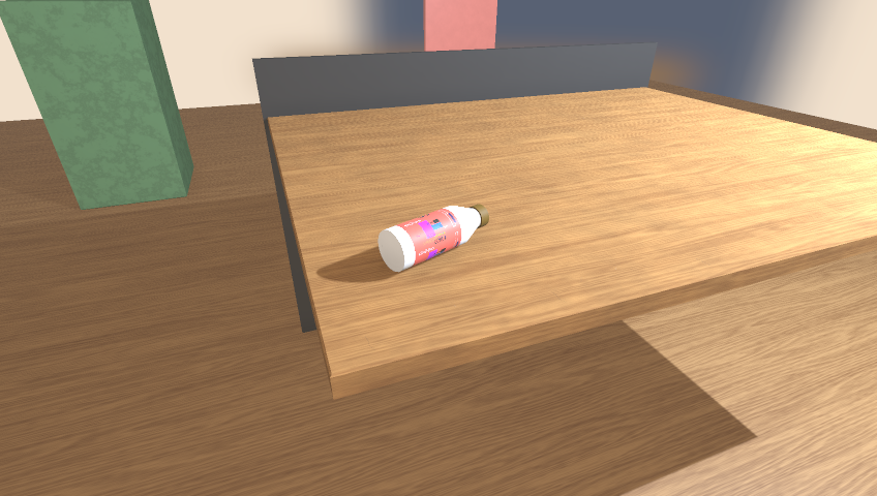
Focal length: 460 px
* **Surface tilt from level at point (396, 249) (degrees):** 89
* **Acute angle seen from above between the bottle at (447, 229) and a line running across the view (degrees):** 41
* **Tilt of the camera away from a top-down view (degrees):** 61
